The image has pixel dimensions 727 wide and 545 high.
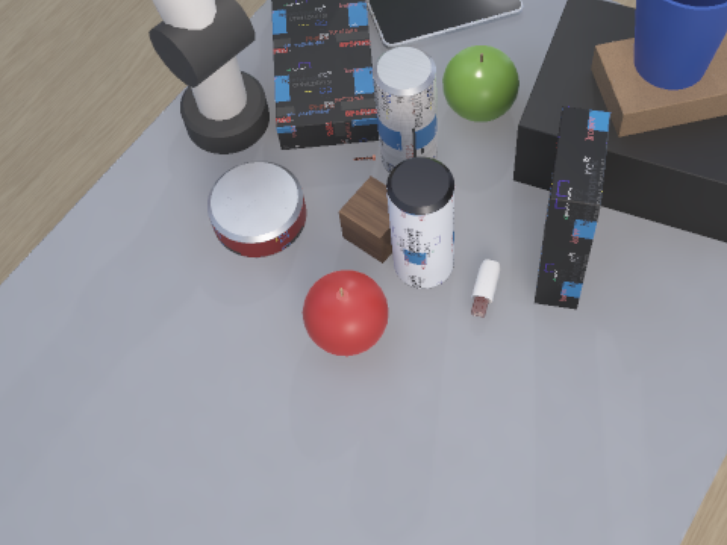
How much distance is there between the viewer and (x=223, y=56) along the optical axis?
90.2 centimetres

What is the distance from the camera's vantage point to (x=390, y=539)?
0.831 m

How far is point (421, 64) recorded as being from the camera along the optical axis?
87.5cm

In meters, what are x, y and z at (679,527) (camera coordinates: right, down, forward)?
(0.241, 0.194, 0.819)

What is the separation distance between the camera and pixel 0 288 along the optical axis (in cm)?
95.8

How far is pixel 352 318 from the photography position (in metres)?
0.853

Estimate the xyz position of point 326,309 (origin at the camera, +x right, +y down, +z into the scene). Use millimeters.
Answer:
(-29, 29, 856)

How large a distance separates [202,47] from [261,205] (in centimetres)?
14.6

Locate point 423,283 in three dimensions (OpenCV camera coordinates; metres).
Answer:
(0.051, 0.010, 0.915)

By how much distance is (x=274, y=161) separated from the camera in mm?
1001

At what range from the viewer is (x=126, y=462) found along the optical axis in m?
0.875

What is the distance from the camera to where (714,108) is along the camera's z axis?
2.861ft

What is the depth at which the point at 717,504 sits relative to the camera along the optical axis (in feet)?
5.238
